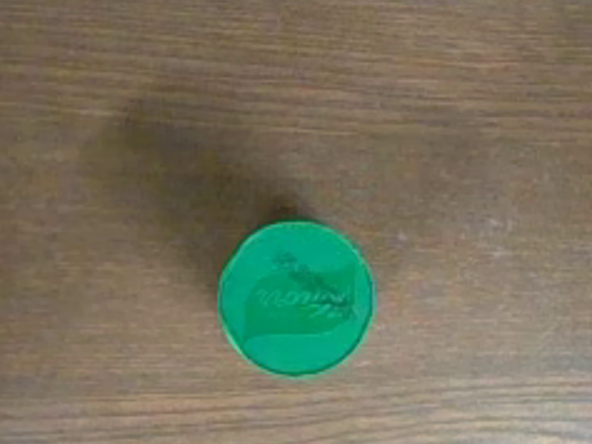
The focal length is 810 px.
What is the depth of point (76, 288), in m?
0.407
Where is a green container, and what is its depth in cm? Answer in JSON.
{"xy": [296, 298], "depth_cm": 34.0}
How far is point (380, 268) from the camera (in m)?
0.430
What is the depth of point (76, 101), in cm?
41.0
